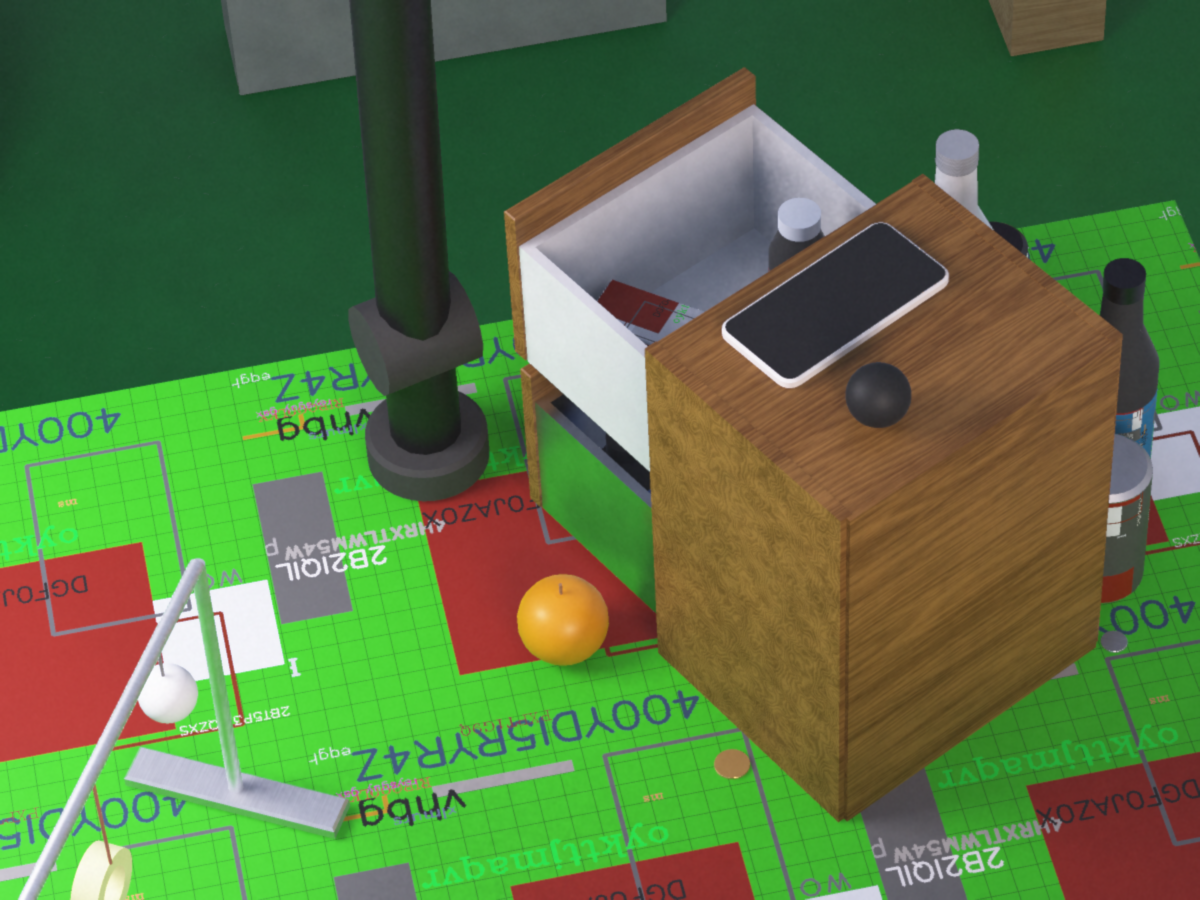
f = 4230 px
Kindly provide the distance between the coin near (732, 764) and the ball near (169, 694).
The Euclidean distance from the coin near (732, 764) to the ball near (169, 694) measures 0.44 m.
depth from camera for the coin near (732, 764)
The depth of the coin near (732, 764) is 3.01 m.
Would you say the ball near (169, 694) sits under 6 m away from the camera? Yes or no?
yes
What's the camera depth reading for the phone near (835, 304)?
Along the camera's viewing axis, the phone near (835, 304) is 2.84 m out.
